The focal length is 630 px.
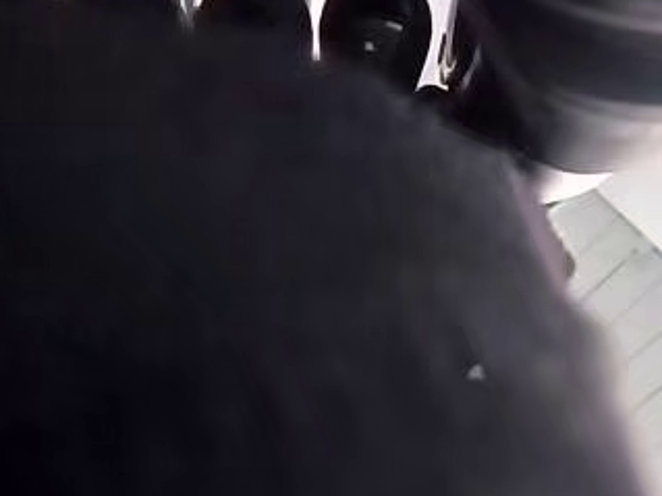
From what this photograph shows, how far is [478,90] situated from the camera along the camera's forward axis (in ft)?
0.213

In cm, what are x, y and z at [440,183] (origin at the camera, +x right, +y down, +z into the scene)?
(1.1, -0.7, 6.4)

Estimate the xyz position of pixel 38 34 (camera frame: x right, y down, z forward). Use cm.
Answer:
(-2.5, -1.9, 5.6)

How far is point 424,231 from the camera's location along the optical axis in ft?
0.200

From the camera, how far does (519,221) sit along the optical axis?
0.066 m

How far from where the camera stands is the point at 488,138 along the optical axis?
6.8 centimetres

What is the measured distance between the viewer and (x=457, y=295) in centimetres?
5.9

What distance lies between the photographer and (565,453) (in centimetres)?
5.6

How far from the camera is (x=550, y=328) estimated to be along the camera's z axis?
6.1 cm

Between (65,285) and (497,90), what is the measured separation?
0.141ft

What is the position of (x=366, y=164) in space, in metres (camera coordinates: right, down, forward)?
(0.004, -0.008, 0.061)

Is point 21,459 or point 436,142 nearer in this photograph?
point 21,459

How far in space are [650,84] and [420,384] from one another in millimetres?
34

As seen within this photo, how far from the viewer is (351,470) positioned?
0.050 m

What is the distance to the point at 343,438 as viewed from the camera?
0.165 ft

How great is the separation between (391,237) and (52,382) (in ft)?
0.097

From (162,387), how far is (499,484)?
28 mm
